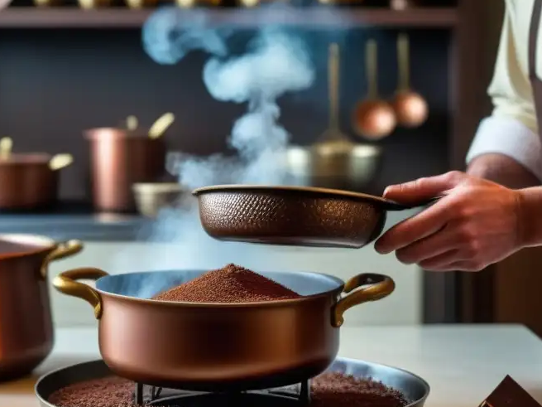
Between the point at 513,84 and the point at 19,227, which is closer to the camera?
the point at 513,84

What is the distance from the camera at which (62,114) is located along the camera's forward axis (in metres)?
3.54

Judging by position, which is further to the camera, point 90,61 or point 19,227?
point 90,61

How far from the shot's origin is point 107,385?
1.25 m

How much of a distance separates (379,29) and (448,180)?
226 cm

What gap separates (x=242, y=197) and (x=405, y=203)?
0.64 feet

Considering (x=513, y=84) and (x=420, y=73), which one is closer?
(x=513, y=84)

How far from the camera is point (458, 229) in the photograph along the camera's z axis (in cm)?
127

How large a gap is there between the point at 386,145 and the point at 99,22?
1.03m

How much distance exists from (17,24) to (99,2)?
0.26 m

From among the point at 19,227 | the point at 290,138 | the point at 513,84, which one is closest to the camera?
the point at 513,84

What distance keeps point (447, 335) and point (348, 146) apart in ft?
5.49

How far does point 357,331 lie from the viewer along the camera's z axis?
1672 mm

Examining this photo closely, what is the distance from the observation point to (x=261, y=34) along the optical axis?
11.3 feet

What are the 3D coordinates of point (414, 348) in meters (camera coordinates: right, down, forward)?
(0.21, 0.21, 1.53)

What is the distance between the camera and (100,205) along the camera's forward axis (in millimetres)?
3200

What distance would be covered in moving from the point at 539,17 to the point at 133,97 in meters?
1.94

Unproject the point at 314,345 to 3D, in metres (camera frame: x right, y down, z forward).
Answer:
(0.05, 0.15, 1.11)

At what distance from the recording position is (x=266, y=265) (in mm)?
2936

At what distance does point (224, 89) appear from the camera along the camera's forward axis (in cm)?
350

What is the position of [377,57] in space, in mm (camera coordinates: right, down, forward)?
(360, -491, 3504)

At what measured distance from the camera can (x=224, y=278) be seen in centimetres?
115

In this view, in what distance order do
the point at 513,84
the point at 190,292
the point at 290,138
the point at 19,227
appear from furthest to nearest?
the point at 290,138
the point at 19,227
the point at 513,84
the point at 190,292
